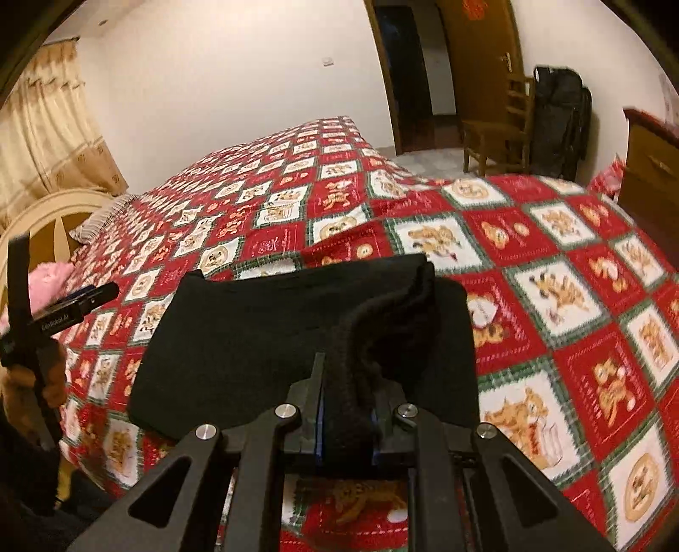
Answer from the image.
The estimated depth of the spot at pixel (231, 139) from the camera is one hundred ninety-eight centimetres.
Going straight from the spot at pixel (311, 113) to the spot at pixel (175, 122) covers one hundred thirty-two centimetres.
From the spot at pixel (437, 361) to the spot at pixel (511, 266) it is fifteen centimetres.
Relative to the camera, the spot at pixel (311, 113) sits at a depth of one hundred ninety-eight centimetres.
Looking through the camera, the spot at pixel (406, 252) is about twenty-five centimetres away.
